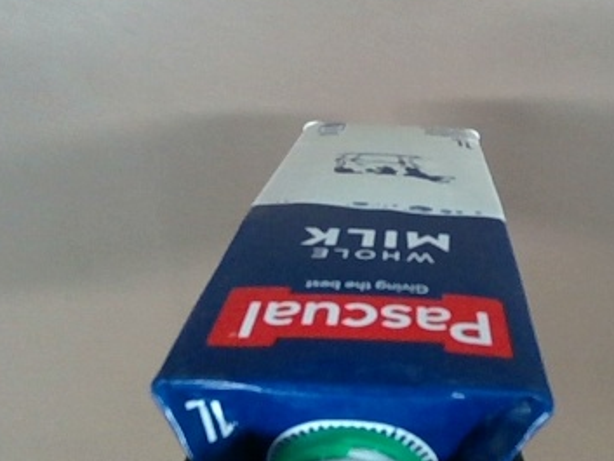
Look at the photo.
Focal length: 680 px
The range from the camera to the surface at x=225, y=280 is 0.15 m.
The range from the camera to the surface at x=256, y=75 is 0.43 m.
The range from the camera to the surface at x=56, y=418 is 0.54 m.
The range from the camera to the surface at x=433, y=303 is 0.14 m.
The range from the camera to the surface at x=240, y=423 is 0.12 m.
The range from the camera to the surface at x=392, y=399 is 0.12 m.
